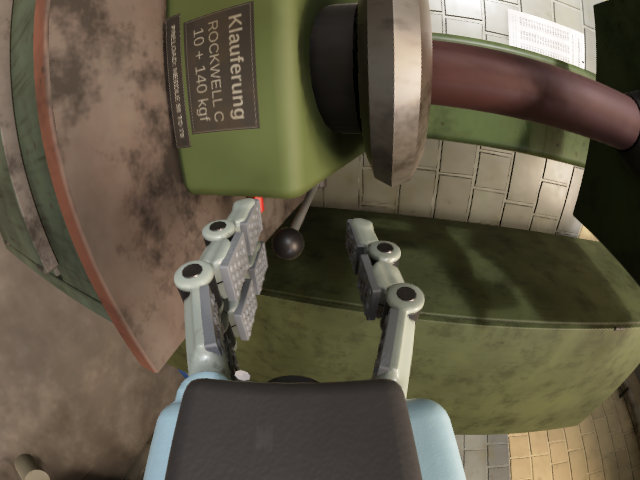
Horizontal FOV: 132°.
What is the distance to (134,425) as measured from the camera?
34.53 inches

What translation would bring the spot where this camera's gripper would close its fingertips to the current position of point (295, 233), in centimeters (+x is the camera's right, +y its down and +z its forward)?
(-1.2, -0.6, 8.1)

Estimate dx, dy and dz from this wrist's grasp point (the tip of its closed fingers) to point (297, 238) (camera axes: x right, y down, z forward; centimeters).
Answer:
(-1.0, -0.2, 8.0)

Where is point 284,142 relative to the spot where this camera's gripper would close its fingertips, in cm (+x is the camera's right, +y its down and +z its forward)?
(-1.5, -6.5, 2.7)

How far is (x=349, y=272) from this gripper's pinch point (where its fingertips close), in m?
0.491

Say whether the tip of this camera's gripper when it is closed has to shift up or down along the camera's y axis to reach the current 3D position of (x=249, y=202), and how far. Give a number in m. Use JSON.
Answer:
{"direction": "up", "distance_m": 0.019}

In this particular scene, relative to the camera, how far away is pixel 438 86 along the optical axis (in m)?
0.175

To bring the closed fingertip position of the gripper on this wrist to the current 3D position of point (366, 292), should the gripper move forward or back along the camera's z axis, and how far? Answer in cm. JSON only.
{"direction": "back", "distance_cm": 3.4}

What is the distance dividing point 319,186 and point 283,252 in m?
0.108

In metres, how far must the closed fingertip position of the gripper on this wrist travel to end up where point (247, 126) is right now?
0.091

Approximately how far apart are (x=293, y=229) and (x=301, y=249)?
18 millimetres

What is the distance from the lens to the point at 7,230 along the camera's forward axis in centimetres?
30.1

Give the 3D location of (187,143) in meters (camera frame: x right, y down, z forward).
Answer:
(-0.103, -0.075, 0.190)

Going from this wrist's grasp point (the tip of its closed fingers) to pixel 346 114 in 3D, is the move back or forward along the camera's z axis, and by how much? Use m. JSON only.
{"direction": "forward", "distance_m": 0.044}

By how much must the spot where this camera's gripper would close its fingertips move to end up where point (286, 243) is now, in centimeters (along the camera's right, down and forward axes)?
(-1.9, 0.2, 7.6)

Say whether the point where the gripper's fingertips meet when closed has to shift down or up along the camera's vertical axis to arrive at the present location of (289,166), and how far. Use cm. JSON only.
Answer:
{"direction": "up", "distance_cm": 5.0}

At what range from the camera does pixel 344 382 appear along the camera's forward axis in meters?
0.035

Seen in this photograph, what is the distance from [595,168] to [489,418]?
75.2cm

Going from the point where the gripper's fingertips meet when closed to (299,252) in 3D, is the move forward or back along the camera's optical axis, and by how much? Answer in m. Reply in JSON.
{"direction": "forward", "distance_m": 0.084}

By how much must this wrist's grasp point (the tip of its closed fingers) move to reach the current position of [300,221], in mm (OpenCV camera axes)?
(-10, -18, 105)
